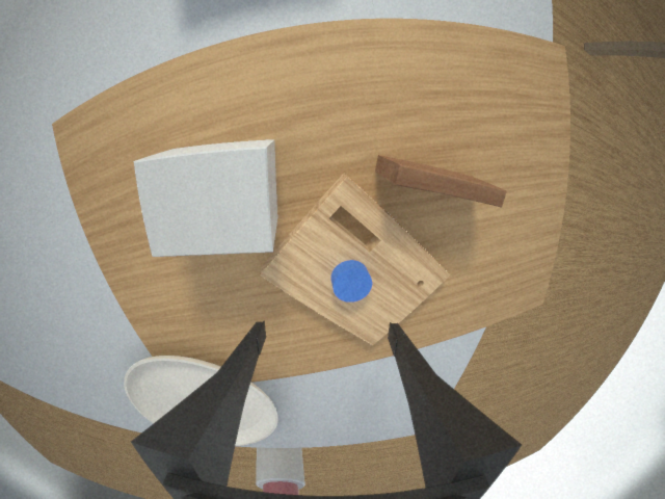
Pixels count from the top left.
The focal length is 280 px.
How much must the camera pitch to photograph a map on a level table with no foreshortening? 27 degrees
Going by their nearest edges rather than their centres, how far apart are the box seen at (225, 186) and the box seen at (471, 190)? 0.07 m
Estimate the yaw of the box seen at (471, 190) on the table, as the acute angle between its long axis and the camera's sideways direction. 9 degrees
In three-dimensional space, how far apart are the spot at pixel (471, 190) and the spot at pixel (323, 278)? 0.12 m
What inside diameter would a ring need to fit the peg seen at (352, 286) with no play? 0.03 m
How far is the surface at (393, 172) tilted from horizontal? 89 degrees
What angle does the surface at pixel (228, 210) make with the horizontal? 0 degrees
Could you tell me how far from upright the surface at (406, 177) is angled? 90 degrees
